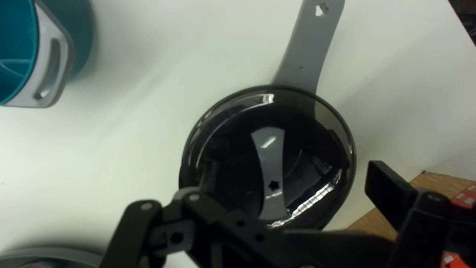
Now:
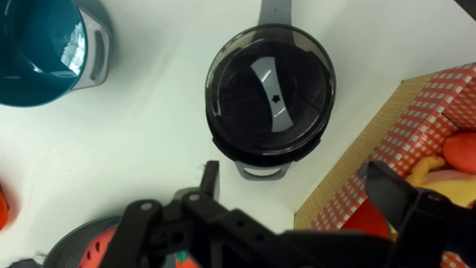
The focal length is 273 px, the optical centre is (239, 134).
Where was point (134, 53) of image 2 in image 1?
[116, 64]
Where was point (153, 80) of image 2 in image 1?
[132, 102]
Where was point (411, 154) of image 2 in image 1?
hidden
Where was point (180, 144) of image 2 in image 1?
[147, 183]
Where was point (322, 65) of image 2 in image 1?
[343, 150]
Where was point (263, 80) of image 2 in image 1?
[262, 157]
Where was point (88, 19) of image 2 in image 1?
[46, 21]
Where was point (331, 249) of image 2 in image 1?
on the gripper
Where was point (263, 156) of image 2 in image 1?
hidden
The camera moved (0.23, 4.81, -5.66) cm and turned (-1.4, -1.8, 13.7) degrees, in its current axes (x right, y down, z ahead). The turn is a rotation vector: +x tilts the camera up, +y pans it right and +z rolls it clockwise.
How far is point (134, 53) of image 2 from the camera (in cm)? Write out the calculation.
Match in image 1: (116, 64)
Lens distortion: small
Corrected for the turn = (116, 64) rotated by (1.4, 1.8, -13.7) degrees = (112, 88)
Shift in y = 88 − 53 = 35 px
Pixels from centre = 88 − 134 = -46 px
Depth = (focal length × move down − pixels from centre × move ahead) ÷ shift = (273 × 4.81 − (-46) × (-5.66)) ÷ 35 = (1313.13 − 260.36) ÷ 35 = 1052.77 ÷ 35 = 30.1 cm
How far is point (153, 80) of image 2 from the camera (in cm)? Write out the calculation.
Match in image 1: (132, 102)
Lens distortion: small
Corrected for the turn = (132, 102) rotated by (1.4, 1.8, -13.7) degrees = (136, 121)
Shift in y = 121 − 80 = 41 px
Pixels from centre = 121 − 134 = -13 px
Depth = (focal length × move down − pixels from centre × move ahead) ÷ shift = (273 × 4.81 − (-13) × (-5.66)) ÷ 41 = (1313.13 − 73.58) ÷ 41 = 1239.55 ÷ 41 = 30.2 cm
